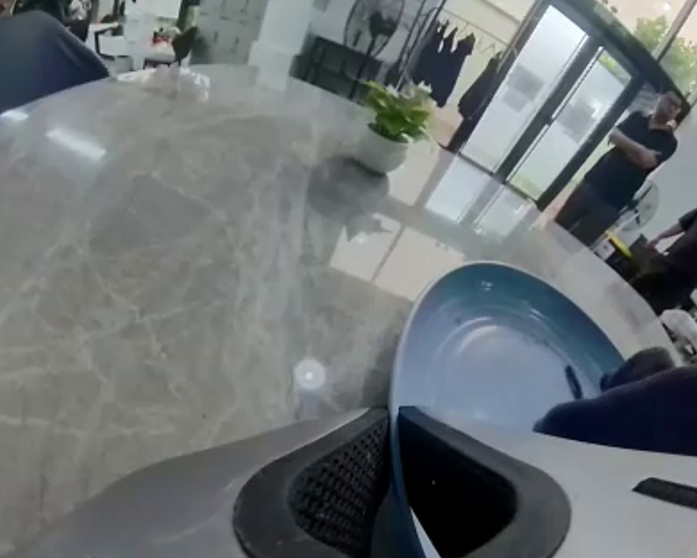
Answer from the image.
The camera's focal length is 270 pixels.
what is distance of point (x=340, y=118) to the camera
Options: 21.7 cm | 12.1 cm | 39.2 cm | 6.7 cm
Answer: 39.2 cm
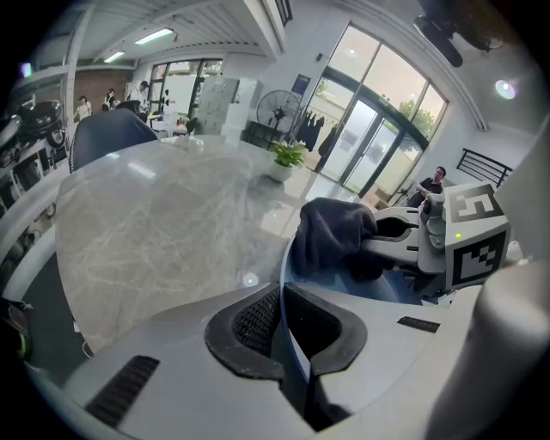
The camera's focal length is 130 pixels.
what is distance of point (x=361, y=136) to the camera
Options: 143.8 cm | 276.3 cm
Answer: 276.3 cm
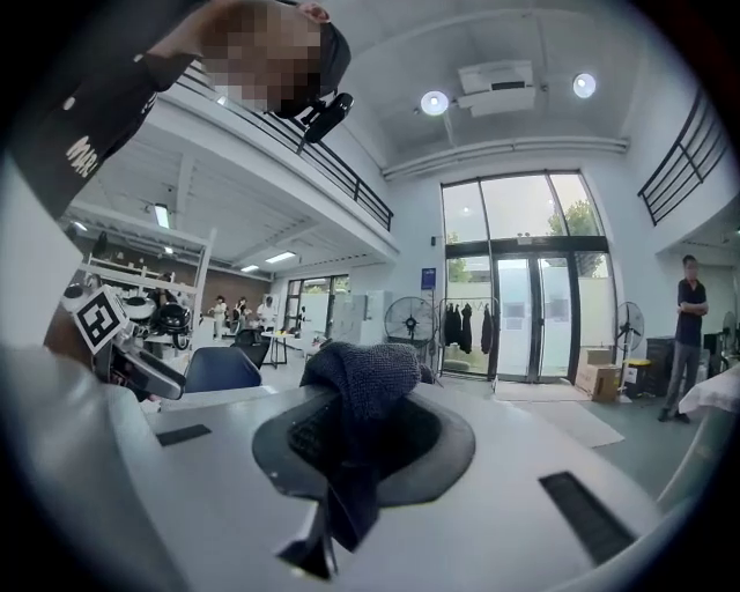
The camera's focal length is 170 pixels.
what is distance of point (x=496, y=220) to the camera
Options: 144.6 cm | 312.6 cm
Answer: 312.6 cm
